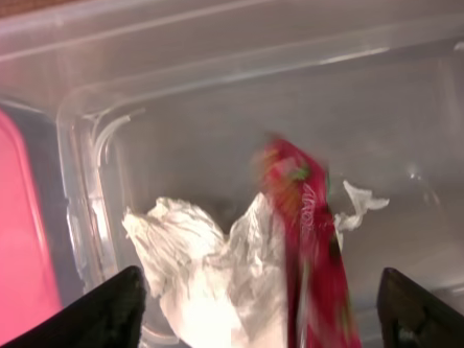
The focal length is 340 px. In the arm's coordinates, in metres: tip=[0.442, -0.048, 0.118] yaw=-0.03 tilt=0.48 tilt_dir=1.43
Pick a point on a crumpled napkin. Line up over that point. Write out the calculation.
Crumpled napkin: pixel (196, 270)
Going straight down, the gripper lands at: (252, 228)
Offset right in the image ≈ -0.030 m
Offset up in the image ≈ -0.023 m
Image right, in the arm's axes = (cos(yaw), sin(yaw)) = (cos(-0.03), sin(-0.03)) = (1.000, -0.030)
Image up, in the arm's axes = (-sin(yaw), cos(yaw)) = (0.030, 1.000)
Move = offset right × image right + offset up × image up = -0.030 × (1.000, -0.030) + (-0.023) × (0.030, 1.000) = (-0.031, -0.022) m
Goal = tip + move = (0.442, -0.048) + (-0.031, -0.022) = (0.411, -0.070) m
Distance to move = √((-0.031)² + (-0.022)²) = 0.038 m
Lined up already (within 0.02 m)? 0.038 ≥ 0.02, so no
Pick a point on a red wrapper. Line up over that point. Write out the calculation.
Red wrapper: pixel (306, 234)
Going straight down, the gripper lands at: (252, 228)
Offset right in the image ≈ 0.029 m
Offset up in the image ≈ -0.002 m
Image right, in the arm's axes = (cos(yaw), sin(yaw)) = (cos(-0.03), sin(-0.03)) = (1.000, -0.030)
Image up, in the arm's axes = (-sin(yaw), cos(yaw)) = (0.030, 1.000)
Move = offset right × image right + offset up × image up = 0.029 × (1.000, -0.030) + (-0.002) × (0.030, 1.000) = (0.029, -0.003) m
Goal = tip + move = (0.442, -0.048) + (0.029, -0.003) = (0.471, -0.051) m
Distance to move = √(0.029² + (-0.003)²) = 0.029 m
Lined up already (within 0.02 m)? 0.029 ≥ 0.02, so no
